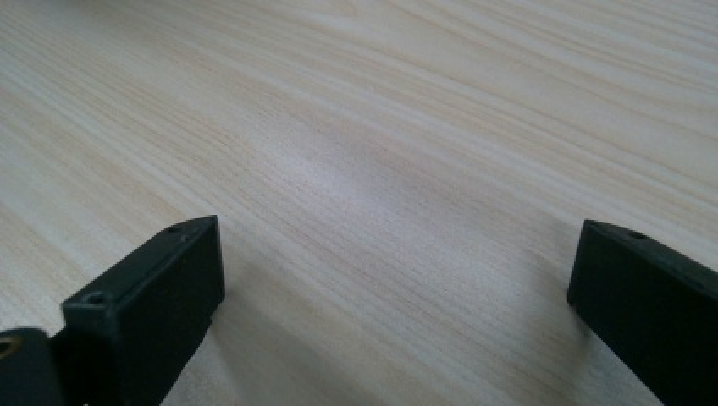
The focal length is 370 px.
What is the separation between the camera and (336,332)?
9.5 cm

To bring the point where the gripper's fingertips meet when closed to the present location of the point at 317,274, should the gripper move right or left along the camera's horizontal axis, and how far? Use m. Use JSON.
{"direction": "left", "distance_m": 0.020}

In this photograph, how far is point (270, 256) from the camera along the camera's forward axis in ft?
0.34

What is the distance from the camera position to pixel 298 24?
14.9 centimetres

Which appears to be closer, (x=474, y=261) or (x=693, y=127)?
(x=474, y=261)

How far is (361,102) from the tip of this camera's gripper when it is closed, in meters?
0.05

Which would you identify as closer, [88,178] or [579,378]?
[579,378]

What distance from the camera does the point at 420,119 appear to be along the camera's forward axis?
0.13m

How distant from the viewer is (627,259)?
68 millimetres

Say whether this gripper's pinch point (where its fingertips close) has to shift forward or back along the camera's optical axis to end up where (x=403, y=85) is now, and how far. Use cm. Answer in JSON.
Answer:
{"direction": "forward", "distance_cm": 2.1}

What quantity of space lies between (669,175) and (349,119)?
0.340 ft

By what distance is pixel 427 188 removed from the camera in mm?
113

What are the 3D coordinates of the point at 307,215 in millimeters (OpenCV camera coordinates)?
(-15, 4, 109)

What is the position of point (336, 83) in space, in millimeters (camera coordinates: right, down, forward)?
(-8, -43, 134)

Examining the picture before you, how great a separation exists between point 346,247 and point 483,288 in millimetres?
39

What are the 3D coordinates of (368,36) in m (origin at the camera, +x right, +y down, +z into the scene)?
(0.004, -0.066, 0.145)

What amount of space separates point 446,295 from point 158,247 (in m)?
0.07

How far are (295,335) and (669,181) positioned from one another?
4.80 inches

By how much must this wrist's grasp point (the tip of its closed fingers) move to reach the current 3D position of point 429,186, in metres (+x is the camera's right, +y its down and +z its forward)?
(0.013, -0.011, 0.001)

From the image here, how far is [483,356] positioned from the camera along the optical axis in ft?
0.30

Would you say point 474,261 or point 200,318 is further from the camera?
point 474,261

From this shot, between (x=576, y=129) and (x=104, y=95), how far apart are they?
166 mm

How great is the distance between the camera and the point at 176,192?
0.11 meters

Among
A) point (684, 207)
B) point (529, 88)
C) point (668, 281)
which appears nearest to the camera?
point (668, 281)

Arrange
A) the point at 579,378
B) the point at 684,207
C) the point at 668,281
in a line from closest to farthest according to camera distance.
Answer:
the point at 668,281 → the point at 579,378 → the point at 684,207

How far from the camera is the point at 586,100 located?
129mm

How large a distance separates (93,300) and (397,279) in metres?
0.07
